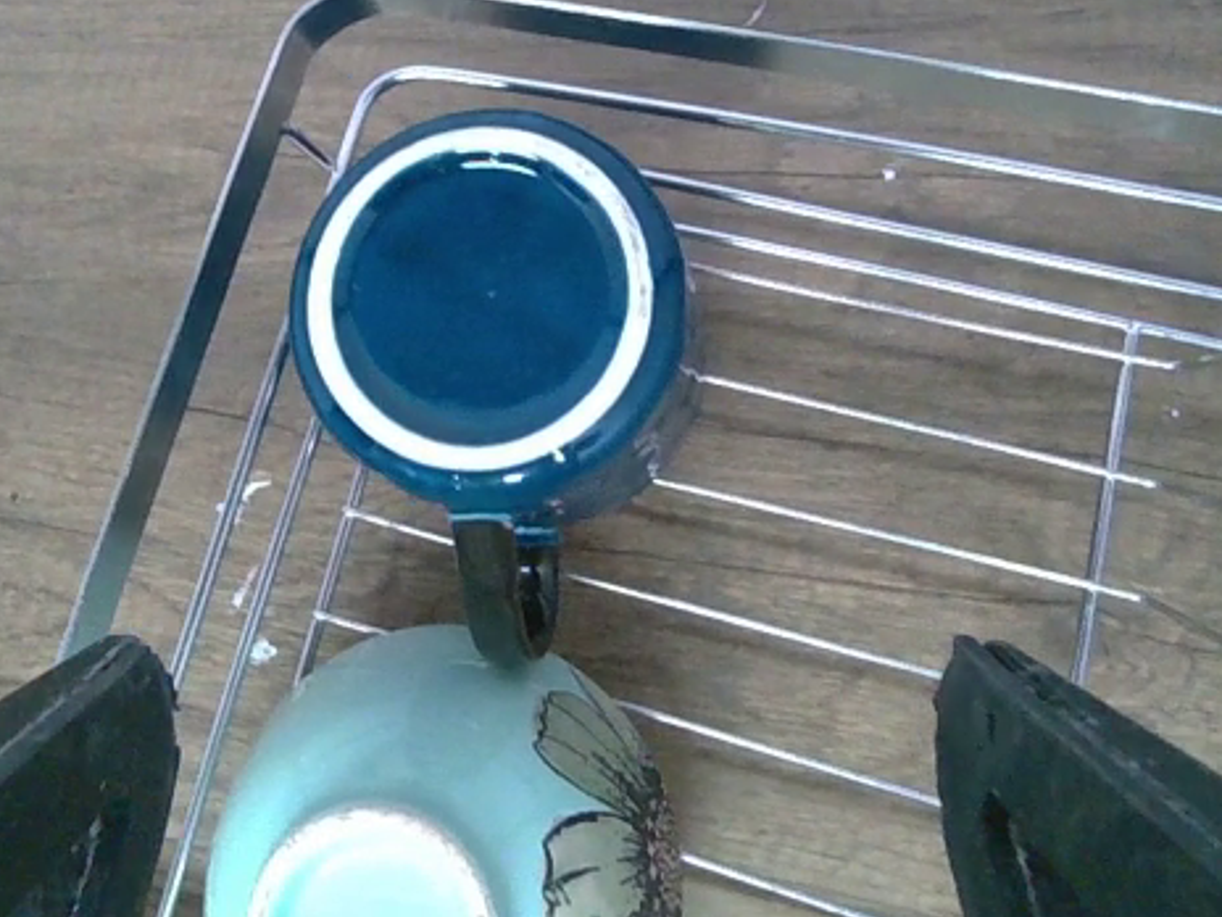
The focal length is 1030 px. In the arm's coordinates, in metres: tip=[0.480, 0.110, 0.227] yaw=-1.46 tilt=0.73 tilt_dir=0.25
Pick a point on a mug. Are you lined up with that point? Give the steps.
Mug: pixel (493, 330)
Going straight down, the gripper lands at: (641, 659)
Error right in the image ≈ -0.023 m
Error up in the image ≈ 0.064 m
Image right, in the arm's axes = (cos(yaw), sin(yaw)) = (cos(-1.46), sin(-1.46)) = (0.111, -0.994)
Image up, in the arm's axes = (-sin(yaw), cos(yaw)) = (0.994, 0.111)
Move = error right * image right + error up * image up = -0.023 * (0.111, -0.994) + 0.064 * (0.994, 0.111) = (0.061, 0.030) m
Target = tip + move = (0.480, 0.110) + (0.061, 0.030) = (0.541, 0.140) m
Distance to move = sqrt(0.061^2 + 0.030^2) = 0.068 m
Lined up (within 0.02 m)? 0.068 >= 0.02, so no
